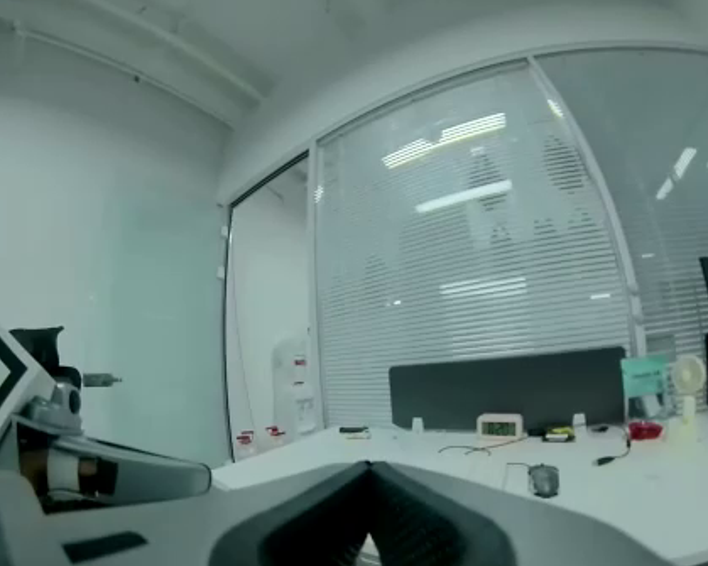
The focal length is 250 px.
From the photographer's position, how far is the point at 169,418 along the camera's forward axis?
1265 millimetres

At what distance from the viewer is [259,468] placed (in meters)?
0.567

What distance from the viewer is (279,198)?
3.005m

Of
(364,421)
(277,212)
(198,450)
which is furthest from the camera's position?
(277,212)

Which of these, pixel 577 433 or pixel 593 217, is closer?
pixel 577 433

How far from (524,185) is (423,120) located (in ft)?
2.092

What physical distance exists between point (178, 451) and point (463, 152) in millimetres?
2270

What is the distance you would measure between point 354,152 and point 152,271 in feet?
4.687

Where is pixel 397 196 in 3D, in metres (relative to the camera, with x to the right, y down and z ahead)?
(0.196, -0.401, 1.170)

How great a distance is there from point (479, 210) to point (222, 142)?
94.51 inches

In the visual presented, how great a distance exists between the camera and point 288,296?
2707 mm

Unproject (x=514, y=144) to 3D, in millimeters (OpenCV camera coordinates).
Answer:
(648, -612, 928)

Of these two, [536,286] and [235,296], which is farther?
[235,296]

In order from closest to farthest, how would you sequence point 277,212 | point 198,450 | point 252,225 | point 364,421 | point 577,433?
point 577,433 < point 364,421 < point 198,450 < point 252,225 < point 277,212

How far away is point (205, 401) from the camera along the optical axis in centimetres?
147.1

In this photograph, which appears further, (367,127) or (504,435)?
(367,127)

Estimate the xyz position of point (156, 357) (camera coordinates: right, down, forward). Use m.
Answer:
(-1.238, 0.401, 1.334)

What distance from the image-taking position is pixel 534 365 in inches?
25.31

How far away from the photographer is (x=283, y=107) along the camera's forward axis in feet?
6.410

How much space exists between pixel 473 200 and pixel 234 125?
8.301 ft

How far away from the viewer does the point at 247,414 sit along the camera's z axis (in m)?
1.918

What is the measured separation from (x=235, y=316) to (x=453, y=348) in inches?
75.03

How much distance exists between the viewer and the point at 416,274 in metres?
1.015
